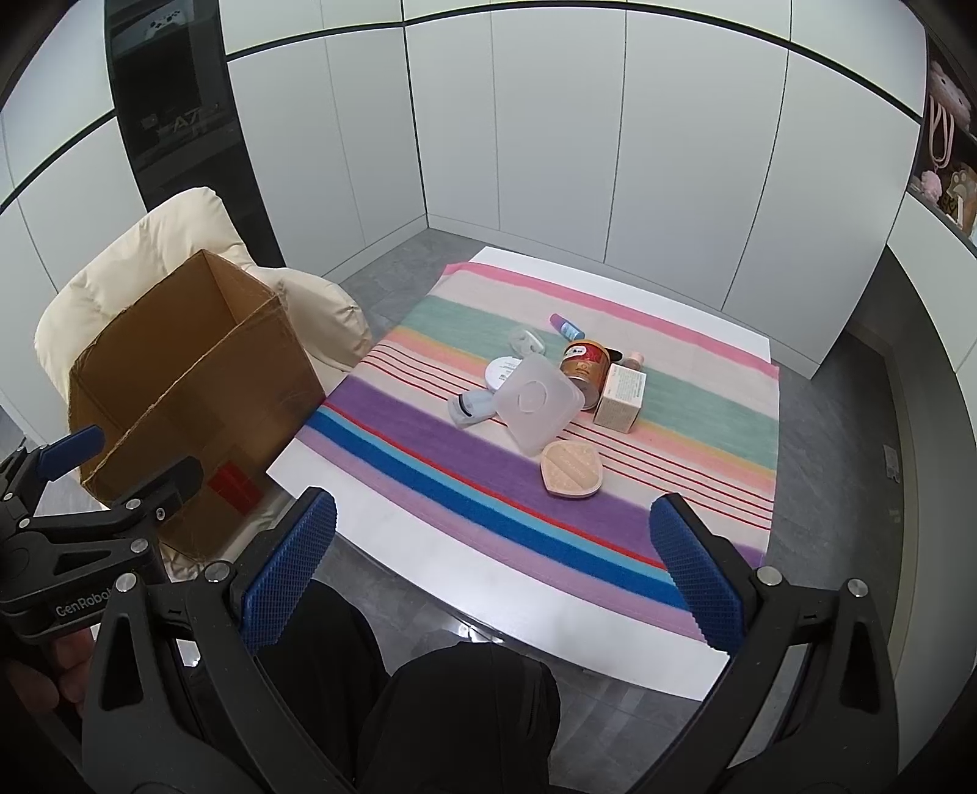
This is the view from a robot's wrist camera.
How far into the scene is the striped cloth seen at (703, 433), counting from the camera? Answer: 39.8 centimeters.
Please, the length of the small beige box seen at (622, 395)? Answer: 7.0 centimeters.
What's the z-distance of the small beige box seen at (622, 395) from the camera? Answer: 37.9 centimeters.
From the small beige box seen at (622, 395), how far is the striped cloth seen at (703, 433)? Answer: 12.9 centimeters.
